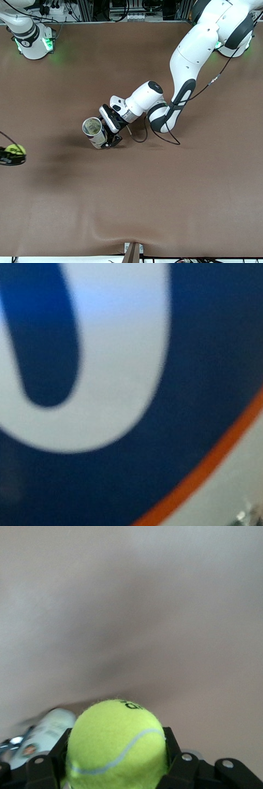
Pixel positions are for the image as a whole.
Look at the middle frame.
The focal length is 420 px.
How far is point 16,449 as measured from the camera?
9.6cm

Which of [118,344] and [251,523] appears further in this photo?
[251,523]

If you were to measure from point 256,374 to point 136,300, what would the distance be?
35 millimetres

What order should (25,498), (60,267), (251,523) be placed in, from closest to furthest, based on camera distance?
1. (60,267)
2. (25,498)
3. (251,523)

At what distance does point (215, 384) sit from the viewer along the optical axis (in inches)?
3.57

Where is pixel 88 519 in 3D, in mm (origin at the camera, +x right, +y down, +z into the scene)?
(-10, 29, 98)

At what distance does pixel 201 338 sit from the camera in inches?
3.34

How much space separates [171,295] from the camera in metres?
0.079

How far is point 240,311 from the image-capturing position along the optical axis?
85 mm

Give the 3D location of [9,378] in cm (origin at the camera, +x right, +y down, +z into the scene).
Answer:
(-2.6, -0.4, 8.9)

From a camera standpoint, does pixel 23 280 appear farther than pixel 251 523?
No

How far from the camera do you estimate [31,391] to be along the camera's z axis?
0.089m

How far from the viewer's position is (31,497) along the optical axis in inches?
3.92

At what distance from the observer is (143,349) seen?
8.4 cm

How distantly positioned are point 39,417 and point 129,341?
0.027 metres

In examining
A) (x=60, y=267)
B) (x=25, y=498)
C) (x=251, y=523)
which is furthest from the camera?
(x=251, y=523)

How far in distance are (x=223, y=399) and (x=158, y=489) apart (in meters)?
0.025

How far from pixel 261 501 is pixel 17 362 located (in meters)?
0.159

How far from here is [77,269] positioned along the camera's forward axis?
7.7 centimetres

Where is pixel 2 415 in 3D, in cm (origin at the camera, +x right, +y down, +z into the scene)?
(-2.8, 0.5, 9.4)

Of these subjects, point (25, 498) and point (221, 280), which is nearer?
point (221, 280)
